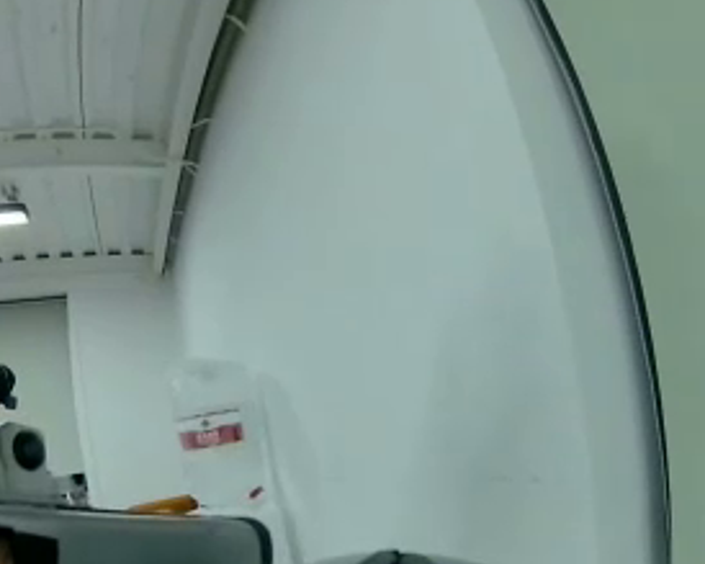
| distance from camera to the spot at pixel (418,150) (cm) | 58.2 |
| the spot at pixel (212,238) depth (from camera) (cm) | 200.0 |
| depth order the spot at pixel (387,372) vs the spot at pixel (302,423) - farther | spot at pixel (302,423) |
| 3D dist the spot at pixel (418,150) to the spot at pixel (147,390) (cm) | 383.1 |
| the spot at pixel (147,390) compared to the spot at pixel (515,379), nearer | spot at pixel (515,379) |
